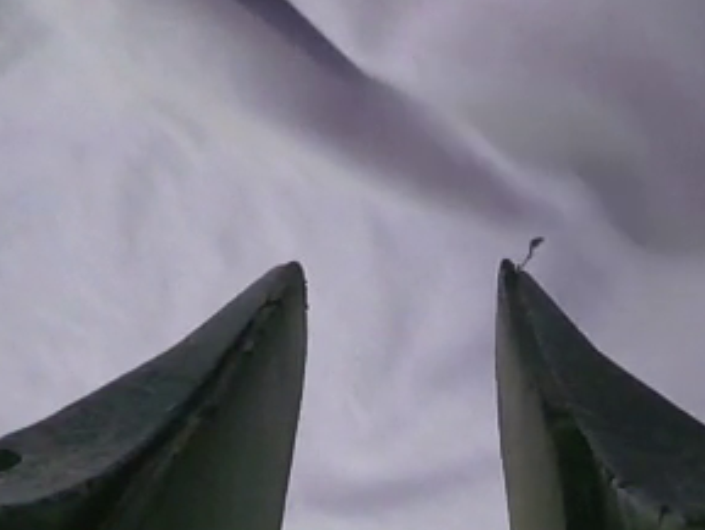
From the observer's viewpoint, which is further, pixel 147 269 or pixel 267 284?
pixel 147 269

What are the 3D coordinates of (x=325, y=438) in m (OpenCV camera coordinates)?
(-0.006, 0.040, 0.231)

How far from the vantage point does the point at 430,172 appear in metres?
0.18

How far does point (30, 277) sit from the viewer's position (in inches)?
9.15

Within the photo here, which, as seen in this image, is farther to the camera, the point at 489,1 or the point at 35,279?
the point at 35,279

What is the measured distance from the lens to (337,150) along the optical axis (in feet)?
0.58

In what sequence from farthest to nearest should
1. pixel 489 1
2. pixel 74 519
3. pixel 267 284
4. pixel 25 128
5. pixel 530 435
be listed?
pixel 25 128 → pixel 489 1 → pixel 267 284 → pixel 530 435 → pixel 74 519

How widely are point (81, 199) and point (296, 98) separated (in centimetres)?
6.7

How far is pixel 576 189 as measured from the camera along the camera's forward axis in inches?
6.91

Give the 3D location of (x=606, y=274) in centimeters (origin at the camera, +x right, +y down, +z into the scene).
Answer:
(4.9, 0.2, 18.3)

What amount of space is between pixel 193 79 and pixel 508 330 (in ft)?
0.27

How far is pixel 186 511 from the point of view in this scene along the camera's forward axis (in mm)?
82

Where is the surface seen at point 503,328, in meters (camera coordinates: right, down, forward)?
(0.020, 0.008, 0.125)

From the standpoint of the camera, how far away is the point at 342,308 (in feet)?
0.68

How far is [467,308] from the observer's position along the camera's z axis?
7.80 inches

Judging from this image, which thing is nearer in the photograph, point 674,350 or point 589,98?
point 589,98

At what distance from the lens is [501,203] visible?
182mm

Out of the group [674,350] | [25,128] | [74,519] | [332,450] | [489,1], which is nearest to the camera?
[74,519]

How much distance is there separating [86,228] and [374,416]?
0.253ft

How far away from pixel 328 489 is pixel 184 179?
3.39 inches

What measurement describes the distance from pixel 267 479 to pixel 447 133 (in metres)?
0.08

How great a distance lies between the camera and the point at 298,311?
139 millimetres

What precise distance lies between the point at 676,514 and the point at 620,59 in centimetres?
13.1
